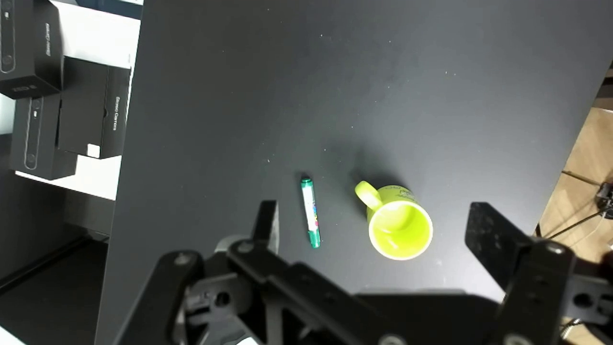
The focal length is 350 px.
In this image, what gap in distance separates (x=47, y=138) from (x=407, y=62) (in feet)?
2.381

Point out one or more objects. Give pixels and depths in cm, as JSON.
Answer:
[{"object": "handle", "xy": [368, 195], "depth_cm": 49.1}]

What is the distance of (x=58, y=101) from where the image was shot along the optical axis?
719 millimetres

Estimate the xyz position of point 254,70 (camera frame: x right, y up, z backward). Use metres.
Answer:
(-0.084, 0.163, -0.550)

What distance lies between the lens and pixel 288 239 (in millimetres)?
608

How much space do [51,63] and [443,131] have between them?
74.5cm

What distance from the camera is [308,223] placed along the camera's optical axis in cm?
59.6

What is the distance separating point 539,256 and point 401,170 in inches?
17.84

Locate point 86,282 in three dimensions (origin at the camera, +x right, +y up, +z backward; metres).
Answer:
(-0.636, -0.311, -1.009)

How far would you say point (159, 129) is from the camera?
592 mm

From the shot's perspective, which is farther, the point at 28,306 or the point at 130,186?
the point at 28,306

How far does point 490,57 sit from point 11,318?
1.148m

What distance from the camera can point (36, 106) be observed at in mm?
716

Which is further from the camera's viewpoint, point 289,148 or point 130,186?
point 130,186

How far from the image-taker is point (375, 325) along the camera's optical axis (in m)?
0.074

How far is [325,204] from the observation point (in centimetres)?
58.5

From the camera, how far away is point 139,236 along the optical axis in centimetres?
64.2

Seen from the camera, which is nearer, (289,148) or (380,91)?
(380,91)
